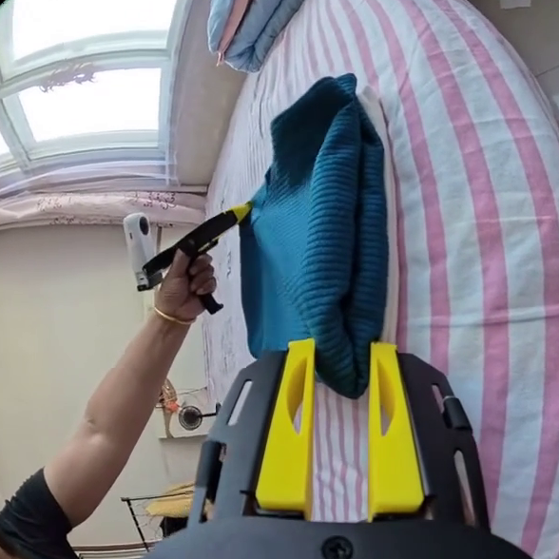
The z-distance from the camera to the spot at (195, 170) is 87.5 inches.
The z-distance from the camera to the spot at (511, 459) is 3.6 inches.
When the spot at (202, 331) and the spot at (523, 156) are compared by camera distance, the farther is the spot at (202, 331).
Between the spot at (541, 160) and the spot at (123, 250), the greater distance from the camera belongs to the spot at (123, 250).
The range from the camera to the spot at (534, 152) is 4.4 inches.
